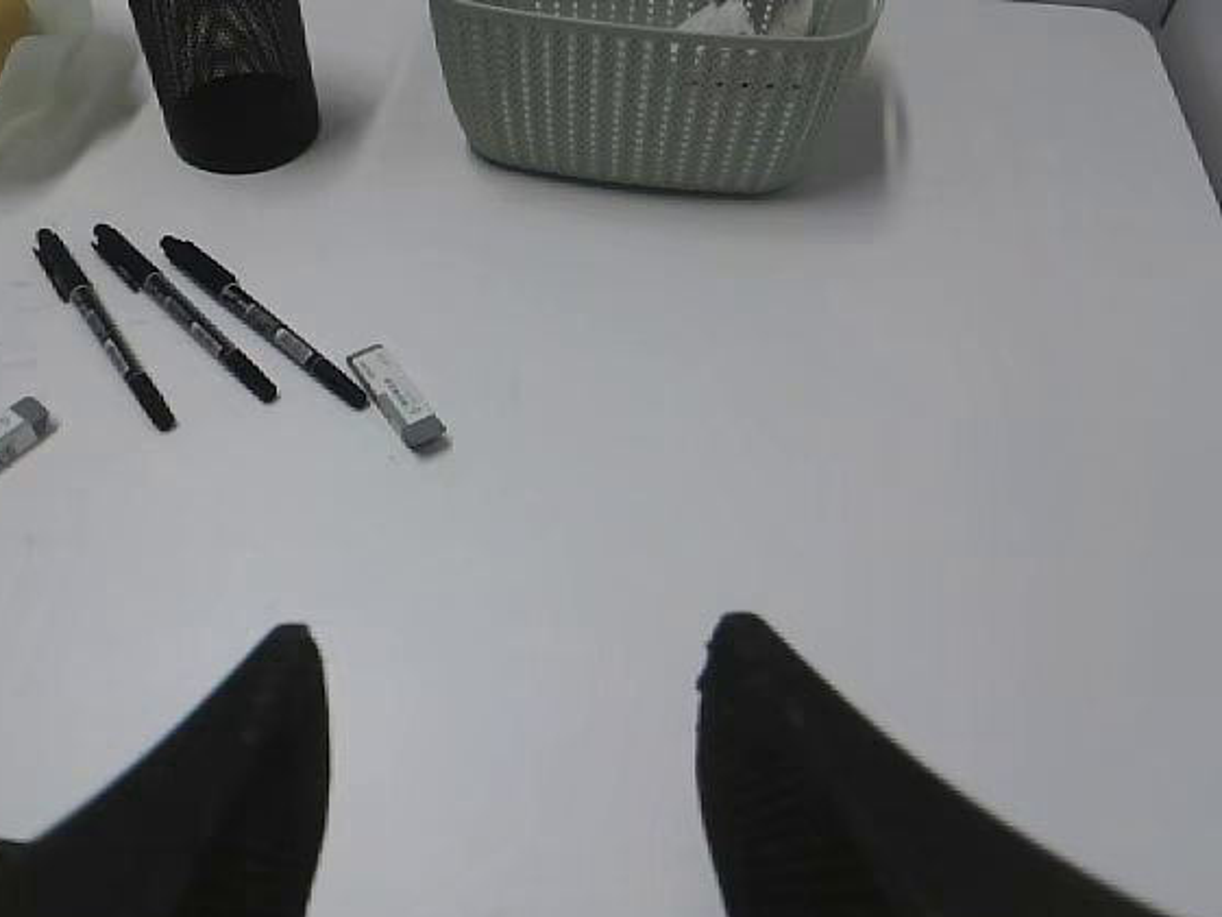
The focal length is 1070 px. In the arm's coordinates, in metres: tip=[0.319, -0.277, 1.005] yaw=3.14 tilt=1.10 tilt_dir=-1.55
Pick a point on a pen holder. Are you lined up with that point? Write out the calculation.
Pen holder: at (227, 59)
Where the gripper would land if lowered straight down: below the picture
Gap right in the picture ~ -0.127 m
Gap up in the picture ~ 0.386 m
Picture right, in the arm's axes = (cos(yaw), sin(yaw)) = (cos(3.14), sin(3.14)) = (-1.000, 0.002)
Picture up, in the arm's axes = (-sin(yaw), cos(yaw)) = (-0.002, -1.000)
Move = gap right * picture right + gap up * picture up = -0.127 * (-1.000, 0.002) + 0.386 * (-0.002, -1.000) = (0.126, -0.386) m
Goal = tip + move = (0.319, -0.277) + (0.126, -0.386) = (0.445, -0.663) m
Distance to move = sqrt(0.126**2 + (-0.386)**2) = 0.406 m
Lined up (within 0.02 m)? 0.406 >= 0.02, so no
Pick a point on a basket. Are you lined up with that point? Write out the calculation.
Basket: at (576, 88)
Where the gripper would land if lowered straight down: below the picture
Gap right in the picture ~ 0.025 m
Gap up in the picture ~ 0.364 m
Picture right, in the arm's axes = (cos(yaw), sin(yaw)) = (cos(3.14), sin(3.14)) = (-1.000, 0.002)
Picture up, in the arm's axes = (-sin(yaw), cos(yaw)) = (-0.002, -1.000)
Move = gap right * picture right + gap up * picture up = 0.025 * (-1.000, 0.002) + 0.364 * (-0.002, -1.000) = (-0.026, -0.364) m
Goal = tip + move = (0.319, -0.277) + (-0.026, -0.364) = (0.293, -0.641) m
Distance to move = sqrt((-0.026)**2 + (-0.364)**2) = 0.365 m
Lined up (within 0.02 m)? 0.365 >= 0.02, so no
